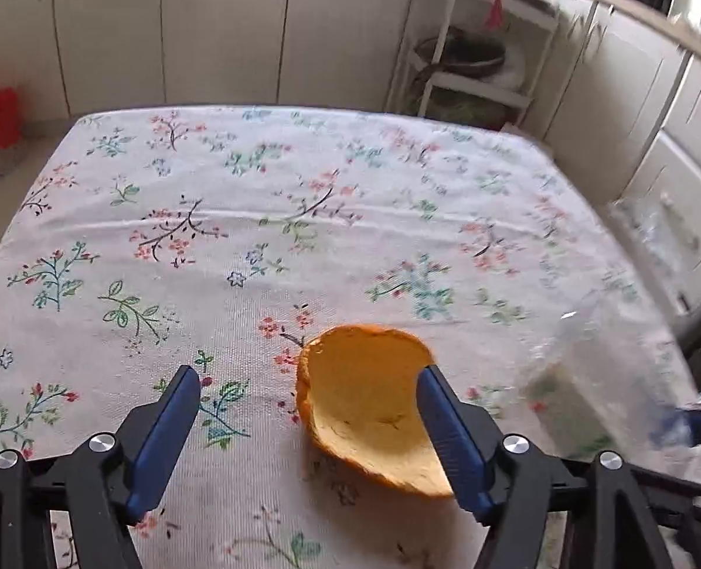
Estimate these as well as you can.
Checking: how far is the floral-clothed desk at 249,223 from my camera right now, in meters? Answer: Roughly 0.198 meters from the viewpoint.
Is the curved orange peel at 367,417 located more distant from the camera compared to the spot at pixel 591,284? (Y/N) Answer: N
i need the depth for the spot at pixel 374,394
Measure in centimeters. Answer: It's roughly 13.4 centimeters from the lens.
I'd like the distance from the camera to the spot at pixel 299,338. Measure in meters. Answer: 0.160 meters from the camera.
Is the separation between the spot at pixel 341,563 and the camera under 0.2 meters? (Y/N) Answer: Y
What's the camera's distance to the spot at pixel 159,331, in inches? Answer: About 5.7 inches from the camera.
